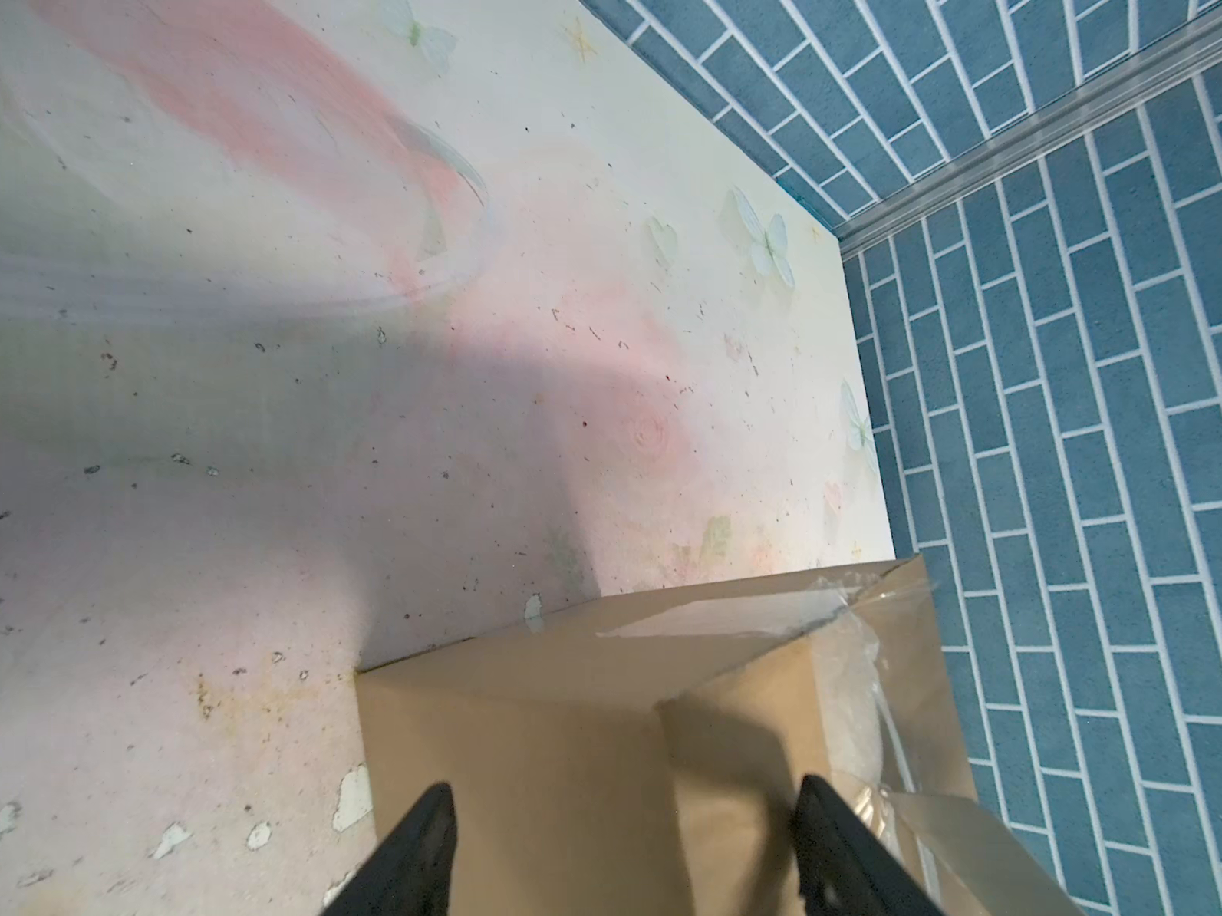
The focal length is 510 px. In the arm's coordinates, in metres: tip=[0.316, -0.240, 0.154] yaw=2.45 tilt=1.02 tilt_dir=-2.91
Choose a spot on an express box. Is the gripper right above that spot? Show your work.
Express box: at (541, 758)
Spot straight below the gripper: (616, 803)
Gap right in the picture ~ -0.004 m
Gap up in the picture ~ 0.005 m
Picture right, in the arm's axes = (cos(yaw), sin(yaw)) = (cos(2.45), sin(2.45)) = (-0.770, 0.638)
Picture up, in the arm's axes = (-sin(yaw), cos(yaw)) = (-0.638, -0.770)
Move = gap right * picture right + gap up * picture up = -0.004 * (-0.770, 0.638) + 0.005 * (-0.638, -0.770) = (0.000, -0.006) m
Goal = tip + move = (0.316, -0.240) + (0.000, -0.006) = (0.316, -0.246) m
Distance to move = sqrt(0.000**2 + (-0.006)**2) = 0.006 m
Lined up (within 0.02 m)? 0.006 < 0.02, so yes
